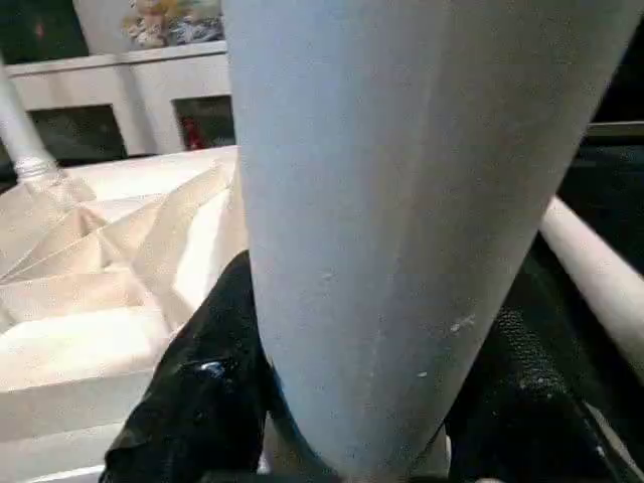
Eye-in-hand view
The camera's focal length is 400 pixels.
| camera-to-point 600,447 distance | 0.055 m. |
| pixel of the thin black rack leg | Not in frame. |
